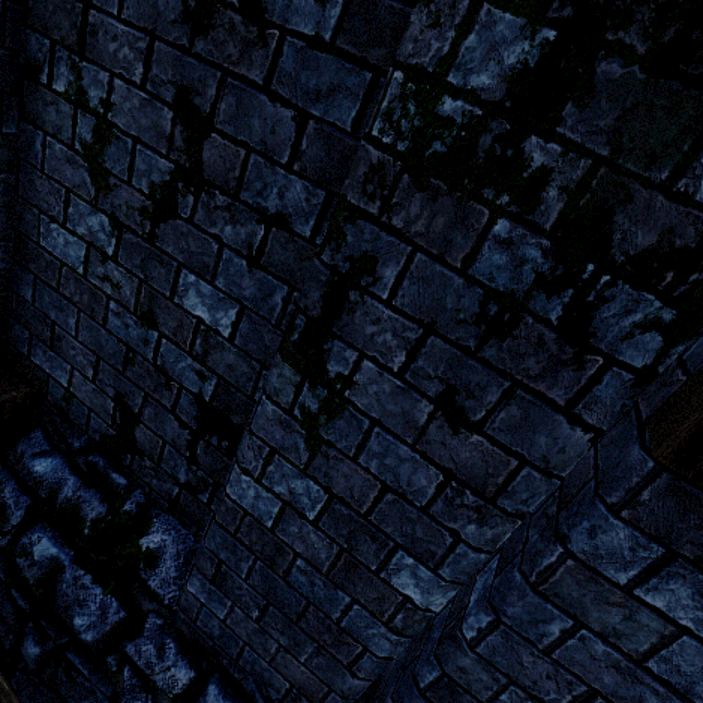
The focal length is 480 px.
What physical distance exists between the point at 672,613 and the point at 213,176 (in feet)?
7.03

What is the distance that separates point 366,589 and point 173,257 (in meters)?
1.66

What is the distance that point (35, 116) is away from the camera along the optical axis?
231 cm

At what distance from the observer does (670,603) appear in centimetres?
136

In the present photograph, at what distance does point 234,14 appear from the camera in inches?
70.0

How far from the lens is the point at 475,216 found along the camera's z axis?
1331mm

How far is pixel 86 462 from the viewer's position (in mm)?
2763

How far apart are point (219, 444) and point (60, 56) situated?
190 centimetres

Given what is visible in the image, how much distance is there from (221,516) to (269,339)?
2.69ft

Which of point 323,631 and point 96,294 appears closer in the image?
point 323,631

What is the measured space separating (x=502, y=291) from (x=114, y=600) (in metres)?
2.55

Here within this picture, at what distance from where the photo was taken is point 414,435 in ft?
5.12

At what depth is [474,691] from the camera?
1710mm

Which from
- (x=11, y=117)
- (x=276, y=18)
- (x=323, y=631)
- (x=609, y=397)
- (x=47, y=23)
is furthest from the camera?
(x=11, y=117)

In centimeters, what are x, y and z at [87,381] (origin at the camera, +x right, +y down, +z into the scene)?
(-155, 18, 267)

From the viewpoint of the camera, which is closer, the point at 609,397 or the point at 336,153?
the point at 609,397

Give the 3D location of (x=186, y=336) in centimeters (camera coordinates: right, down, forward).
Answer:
(-80, -7, 226)

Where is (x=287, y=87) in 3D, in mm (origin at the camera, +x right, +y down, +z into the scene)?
(-236, -920, 1763)

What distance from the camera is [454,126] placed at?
1302 mm

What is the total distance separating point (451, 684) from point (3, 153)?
3179mm

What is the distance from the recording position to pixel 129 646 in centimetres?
236

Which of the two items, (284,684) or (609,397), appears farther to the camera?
(284,684)

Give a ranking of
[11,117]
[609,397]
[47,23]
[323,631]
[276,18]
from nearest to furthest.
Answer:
[609,397] → [276,18] → [323,631] → [47,23] → [11,117]
